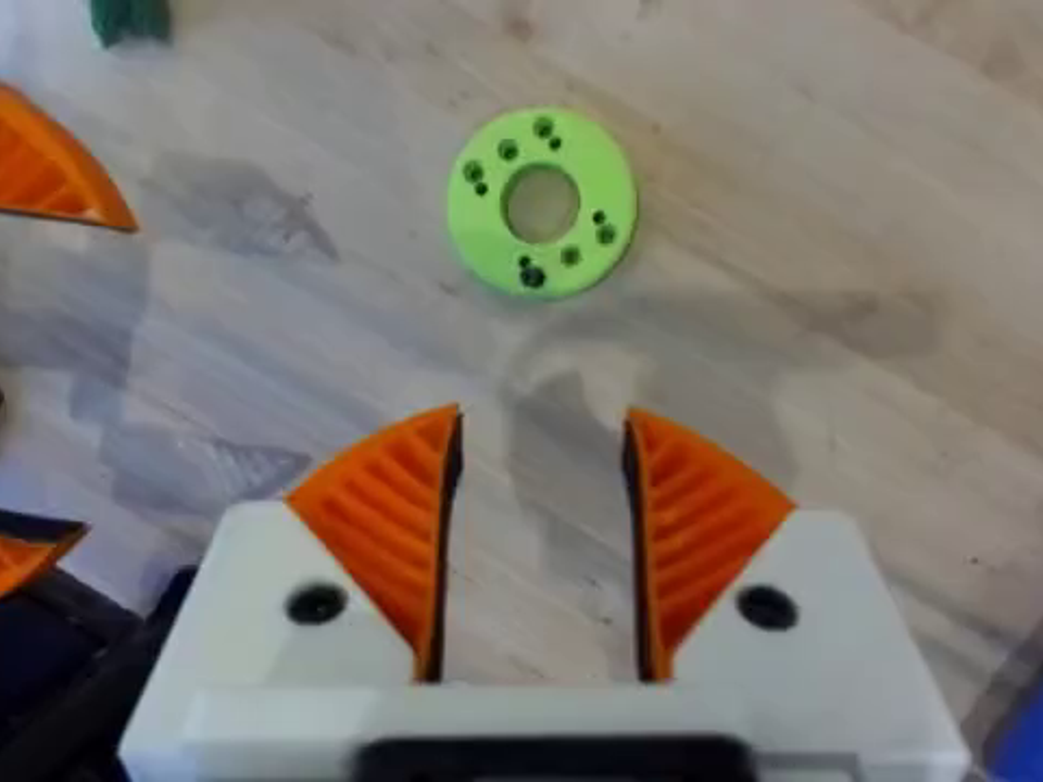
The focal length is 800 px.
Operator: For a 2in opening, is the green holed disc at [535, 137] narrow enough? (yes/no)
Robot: No.
